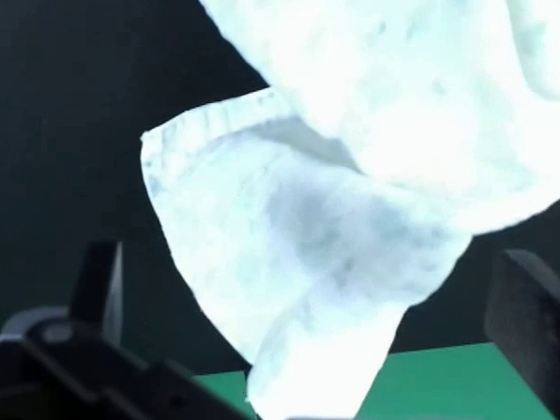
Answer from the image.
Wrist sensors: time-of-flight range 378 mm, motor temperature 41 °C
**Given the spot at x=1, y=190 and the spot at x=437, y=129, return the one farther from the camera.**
spot at x=1, y=190

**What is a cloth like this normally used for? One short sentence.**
It is normally used for wiping or drying things.

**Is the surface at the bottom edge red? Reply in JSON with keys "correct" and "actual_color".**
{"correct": false, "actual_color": "green"}

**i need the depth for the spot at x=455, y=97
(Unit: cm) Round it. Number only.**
19

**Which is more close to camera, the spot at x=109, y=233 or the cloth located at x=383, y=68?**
cloth located at x=383, y=68

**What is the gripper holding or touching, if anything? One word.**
Unclear

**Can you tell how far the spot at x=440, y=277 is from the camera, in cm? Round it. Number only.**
21

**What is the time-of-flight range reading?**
It reads 378 mm.

